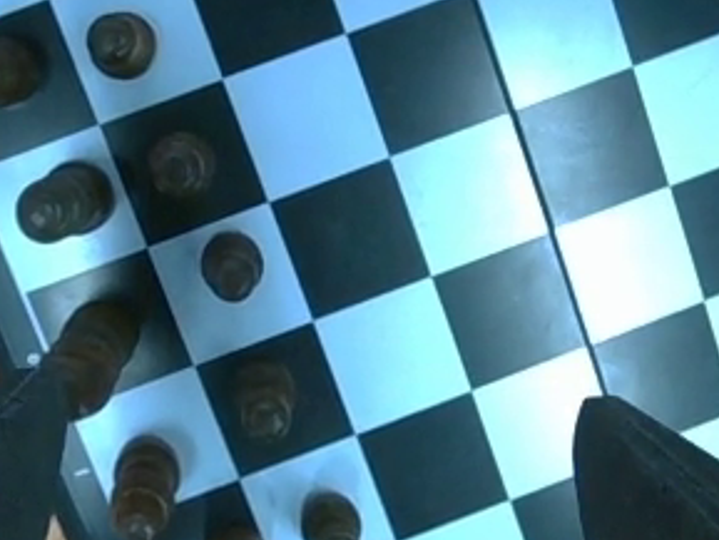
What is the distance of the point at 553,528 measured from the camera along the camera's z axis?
11.23 inches

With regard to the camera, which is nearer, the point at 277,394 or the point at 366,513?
the point at 277,394

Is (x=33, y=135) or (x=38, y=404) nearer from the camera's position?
(x=38, y=404)

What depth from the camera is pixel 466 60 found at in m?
0.265

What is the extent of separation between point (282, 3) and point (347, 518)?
128 millimetres

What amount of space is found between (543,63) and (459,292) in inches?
2.38

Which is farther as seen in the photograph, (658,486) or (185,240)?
(185,240)

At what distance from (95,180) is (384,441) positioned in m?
0.098

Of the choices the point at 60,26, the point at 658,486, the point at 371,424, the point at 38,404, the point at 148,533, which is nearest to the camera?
the point at 658,486

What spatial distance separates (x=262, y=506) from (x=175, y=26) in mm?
122

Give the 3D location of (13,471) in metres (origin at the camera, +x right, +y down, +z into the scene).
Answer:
(-0.041, 0.024, 0.125)

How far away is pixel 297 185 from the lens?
26.4 centimetres

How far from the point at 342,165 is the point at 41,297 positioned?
0.265 ft

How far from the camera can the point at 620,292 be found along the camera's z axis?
10.94 inches

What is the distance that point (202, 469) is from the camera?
271 mm

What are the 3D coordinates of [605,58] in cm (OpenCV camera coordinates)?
(6.1, -5.3, 26.9)

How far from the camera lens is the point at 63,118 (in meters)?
0.255

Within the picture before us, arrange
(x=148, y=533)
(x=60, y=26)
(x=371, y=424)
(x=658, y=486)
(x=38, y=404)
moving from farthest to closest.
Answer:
(x=371, y=424) → (x=60, y=26) → (x=148, y=533) → (x=38, y=404) → (x=658, y=486)

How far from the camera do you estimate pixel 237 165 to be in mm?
261

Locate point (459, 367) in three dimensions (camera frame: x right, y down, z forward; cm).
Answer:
(2.5, 2.5, 27.5)

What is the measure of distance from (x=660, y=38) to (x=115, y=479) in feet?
0.565

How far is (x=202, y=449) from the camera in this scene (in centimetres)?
27.1

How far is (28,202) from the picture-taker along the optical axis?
22.1 cm
